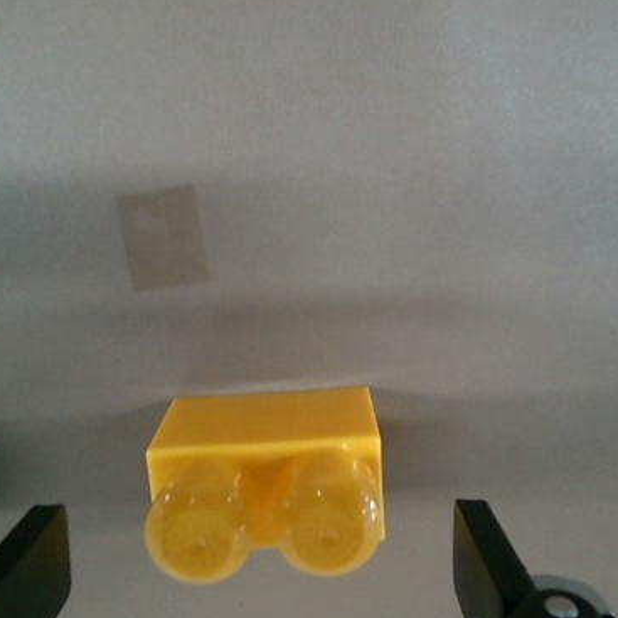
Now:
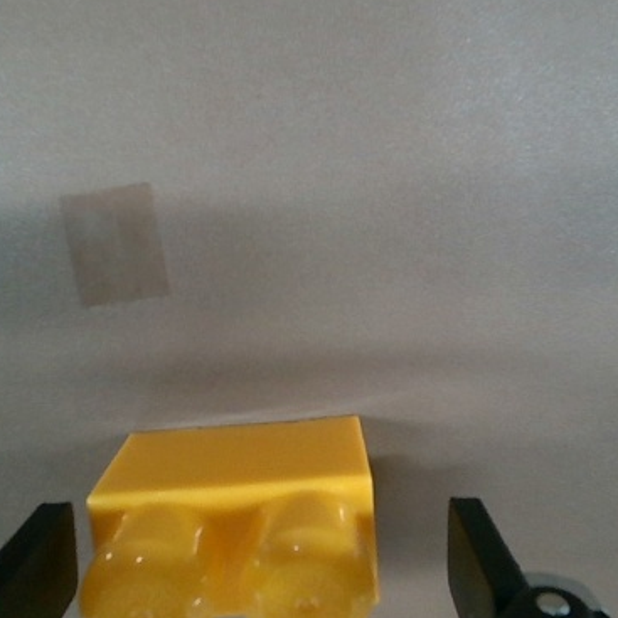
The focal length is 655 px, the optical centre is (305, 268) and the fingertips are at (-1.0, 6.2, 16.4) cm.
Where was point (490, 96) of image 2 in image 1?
[490, 89]
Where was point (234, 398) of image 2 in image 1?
[263, 369]
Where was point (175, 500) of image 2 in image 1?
[218, 454]
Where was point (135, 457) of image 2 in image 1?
[181, 418]
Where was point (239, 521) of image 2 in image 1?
[272, 470]
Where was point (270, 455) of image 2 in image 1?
[294, 418]
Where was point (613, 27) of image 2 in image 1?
[607, 24]
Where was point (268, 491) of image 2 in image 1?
[294, 447]
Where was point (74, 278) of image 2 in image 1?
[128, 266]
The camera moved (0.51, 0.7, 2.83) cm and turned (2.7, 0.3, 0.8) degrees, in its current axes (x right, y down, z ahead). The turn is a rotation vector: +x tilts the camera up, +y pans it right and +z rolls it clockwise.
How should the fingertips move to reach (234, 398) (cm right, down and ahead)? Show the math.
In image 1: (263, 369)
Lens distortion: small
Corrected for the turn = (263, 369) rotated by (-2.7, -0.3, -0.8) degrees = (261, 402)
Shift in x = 261 - 234 = 27 px
Pixels from centre = 261 - 305 = -44 px
Depth = (focal length * move right - pixels from centre * move ahead) / shift = (655 * 0.51 - (-44) * 2.83) / 27 = (334.05 - (-124.52)) / 27 = 458.57 / 27 = 17.0 cm
Right of the camera = (x - centre x) * depth / focal length = (234 - 305) * 17.0 / 655 = -1.8 cm
Down from the camera = (y - centre y) * depth / focal length = (398 - 268) * 17.0 / 655 = 3.4 cm
From the fingertips = (right, down, depth) - fingertips = (-1.8, 3.4, 17.0) - (-1.0, 6.2, 16.4) = (-0.8, -2.8, 0.6) cm
If I closed now, would that point be between the fingertips? no
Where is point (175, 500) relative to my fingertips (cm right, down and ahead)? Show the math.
In image 1: (218, 454)
Lens distortion: small
Corrected for the turn = (218, 454) rotated by (-2.7, -0.3, -0.8) degrees = (216, 489)
Shift in x = 216 - 175 = 41 px
Pixels from centre = 216 - 305 = -89 px
Depth = (focal length * move right - pixels from centre * move ahead) / shift = (655 * 0.51 - (-89) * 2.83) / 41 = (334.05 - (-251.87)) / 41 = 585.92 / 41 = 14.3 cm
Right of the camera = (x - centre x) * depth / focal length = (175 - 305) * 14.3 / 655 = -2.8 cm
Down from the camera = (y - centre y) * depth / focal length = (500 - 268) * 14.3 / 655 = 5.1 cm
From the fingertips = (right, down, depth) - fingertips = (-2.8, 5.1, 14.3) - (-1.0, 6.2, 16.4) = (-1.8, -1.1, -2.1) cm
If I closed now, would that point be between the fingertips? maybe
